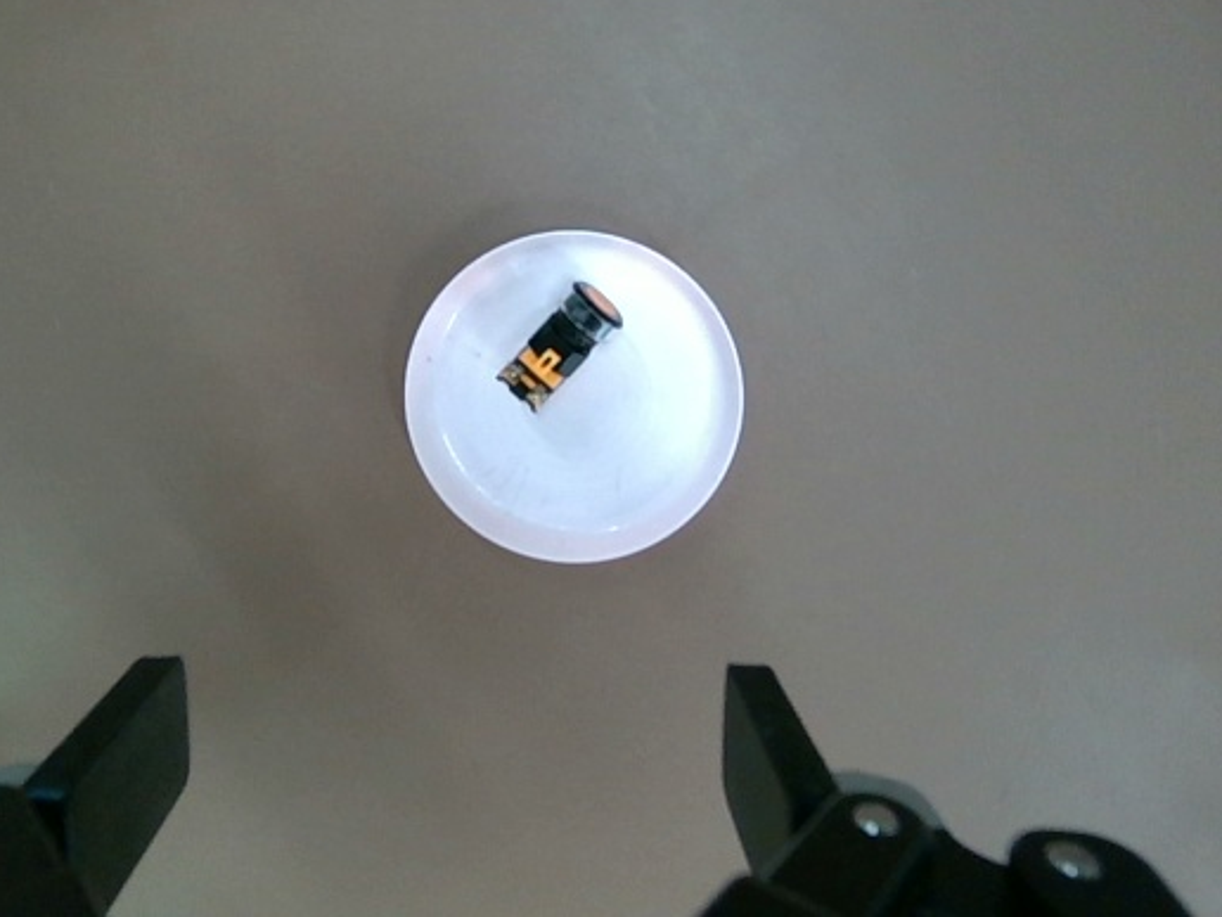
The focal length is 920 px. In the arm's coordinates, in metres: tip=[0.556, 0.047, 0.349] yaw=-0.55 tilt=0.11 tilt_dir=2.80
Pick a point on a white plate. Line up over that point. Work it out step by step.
White plate: at (595, 477)
Where the gripper would land: (561, 382)
Error right in the picture ≈ 0.017 m
Error up in the picture ≈ -0.059 m
Picture right, in the arm's axes = (cos(yaw), sin(yaw)) = (cos(-0.55), sin(-0.55)) = (0.853, -0.523)
Picture up, in the arm's axes = (-sin(yaw), cos(yaw)) = (0.523, 0.853)
Move = error right · picture right + error up · picture up = 0.017 · (0.853, -0.523) + (-0.059) · (0.523, 0.853) = (-0.016, -0.059) m
Goal = tip + move = (0.556, 0.047) + (-0.016, -0.059) = (0.540, -0.012) m
Length of the move = √((-0.016)² + (-0.059)²) = 0.061 m
Lined up before moving (within 0.02 m)? 0.061 ≥ 0.02, so no
